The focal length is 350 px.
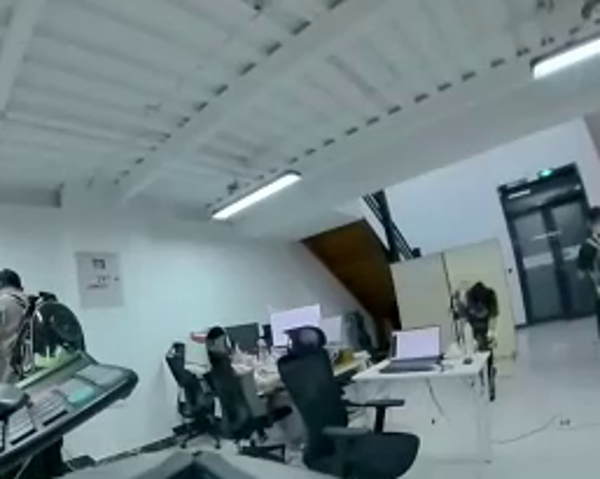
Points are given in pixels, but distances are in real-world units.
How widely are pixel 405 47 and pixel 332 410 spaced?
2485 mm

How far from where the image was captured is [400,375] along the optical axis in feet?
7.08

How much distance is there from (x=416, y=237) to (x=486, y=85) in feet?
15.31

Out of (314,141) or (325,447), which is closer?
(325,447)

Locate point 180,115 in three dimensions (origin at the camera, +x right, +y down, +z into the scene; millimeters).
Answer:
(-904, -1017, 2672)

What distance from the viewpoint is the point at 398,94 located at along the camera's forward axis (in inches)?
123.94

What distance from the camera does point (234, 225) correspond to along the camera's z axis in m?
5.04

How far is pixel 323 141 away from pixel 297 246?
2659 millimetres

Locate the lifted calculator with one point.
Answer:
(29, 403)

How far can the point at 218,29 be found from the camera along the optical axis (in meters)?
1.96

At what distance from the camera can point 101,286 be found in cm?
311.7

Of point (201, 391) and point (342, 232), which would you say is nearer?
point (201, 391)

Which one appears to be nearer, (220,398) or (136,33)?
(136,33)

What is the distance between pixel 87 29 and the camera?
5.238 ft

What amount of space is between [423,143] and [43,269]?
13.150 ft

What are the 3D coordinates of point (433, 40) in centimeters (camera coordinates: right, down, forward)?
(101.1, -142.5, 250.5)

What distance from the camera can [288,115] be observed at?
312.2 cm

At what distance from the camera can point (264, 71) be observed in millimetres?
2321
